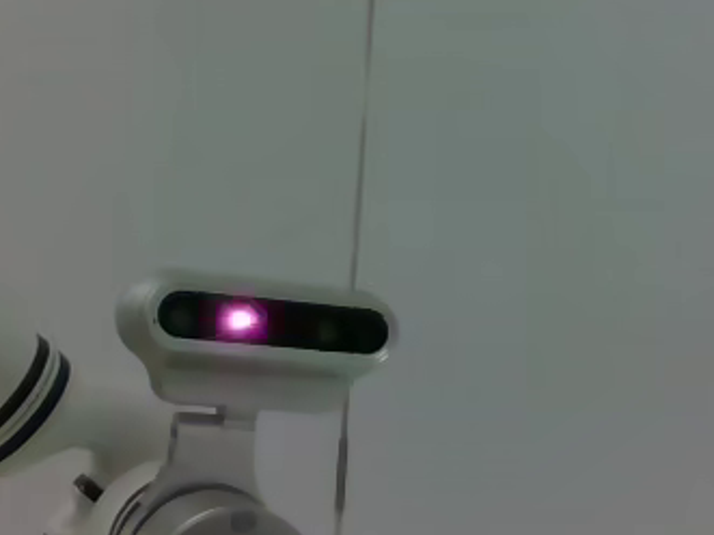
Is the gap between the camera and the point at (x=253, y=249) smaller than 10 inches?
No

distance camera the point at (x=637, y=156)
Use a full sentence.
The point at (x=637, y=156) lies at roughly 28.2 inches from the camera.

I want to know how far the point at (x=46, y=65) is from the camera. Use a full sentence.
From where the picture was taken, the point at (x=46, y=65) is about 26.4 inches away.

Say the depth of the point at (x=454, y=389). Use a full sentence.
The depth of the point at (x=454, y=389) is 27.5 inches.

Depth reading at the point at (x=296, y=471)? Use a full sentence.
The point at (x=296, y=471) is at a depth of 26.9 inches.

